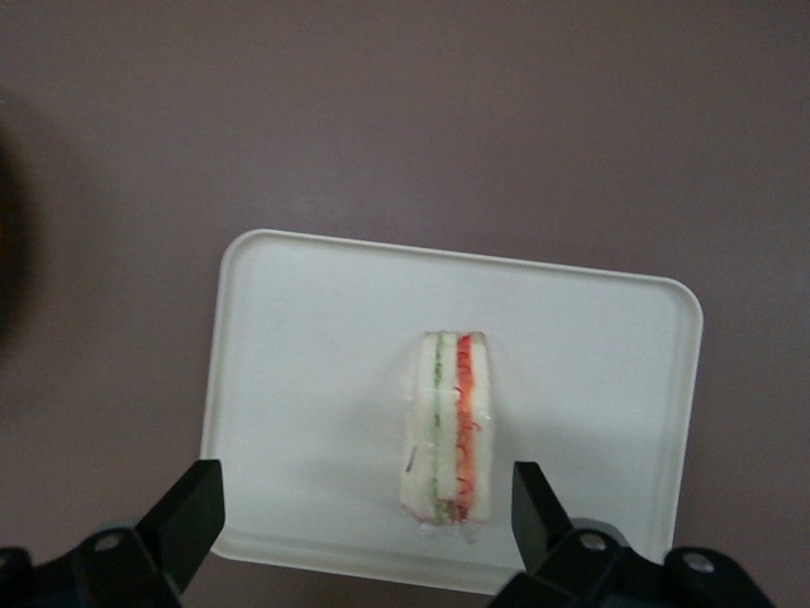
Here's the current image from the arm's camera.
Input: Align with the tray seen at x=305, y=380: left or right?
Output: Left
Input: Report the distance the tray lies ahead of the fingertips along the gripper's heading. Roughly is fine.
Output: Roughly 23 centimeters
Input: what's the forward distance to the sandwich from the fingertips along the approach axis
Roughly is fine.
Output: Roughly 16 centimeters
Input: In which lateral direction, left or right, does the sandwich sit relative to the gripper?
Output: Right
